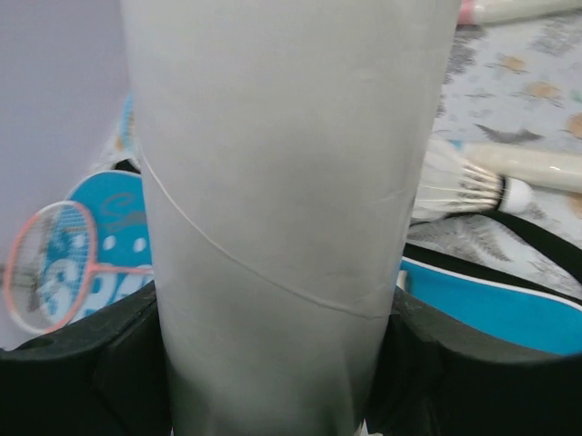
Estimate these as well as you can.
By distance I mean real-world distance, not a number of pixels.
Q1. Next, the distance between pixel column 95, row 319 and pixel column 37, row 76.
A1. 23.3 inches

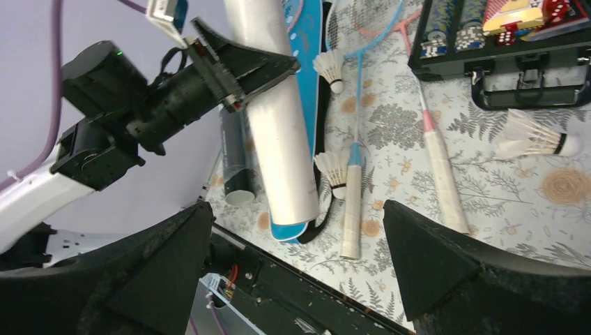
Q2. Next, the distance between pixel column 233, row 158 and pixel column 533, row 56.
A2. 22.8 inches

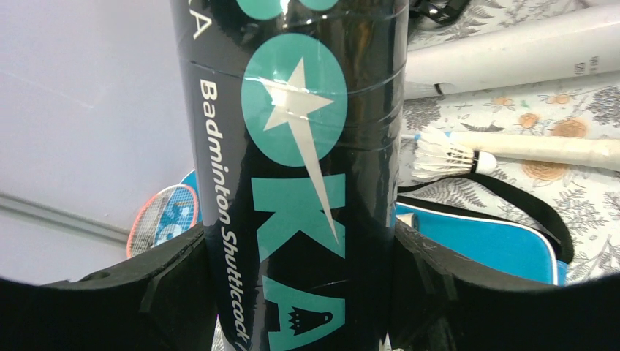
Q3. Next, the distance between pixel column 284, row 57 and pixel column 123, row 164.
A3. 28.8 inches

